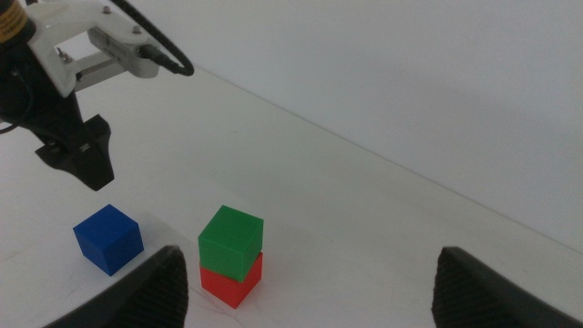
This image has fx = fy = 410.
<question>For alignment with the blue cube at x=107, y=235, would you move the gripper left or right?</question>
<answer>Left, as far as I can tell.</answer>
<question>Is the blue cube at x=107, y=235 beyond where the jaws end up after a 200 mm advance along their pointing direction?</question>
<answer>Yep.</answer>
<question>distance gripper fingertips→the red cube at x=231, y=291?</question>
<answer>roughly 356 mm</answer>
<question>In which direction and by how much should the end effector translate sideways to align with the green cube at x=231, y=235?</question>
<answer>It's 69 mm to the left.</answer>
